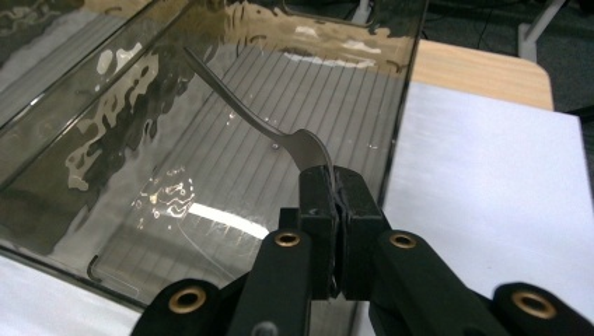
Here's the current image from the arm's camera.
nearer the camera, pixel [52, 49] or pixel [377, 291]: pixel [377, 291]
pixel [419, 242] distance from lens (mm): 69
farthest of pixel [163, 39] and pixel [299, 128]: pixel [299, 128]
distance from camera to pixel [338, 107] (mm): 254
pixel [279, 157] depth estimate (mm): 226
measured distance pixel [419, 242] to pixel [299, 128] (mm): 180
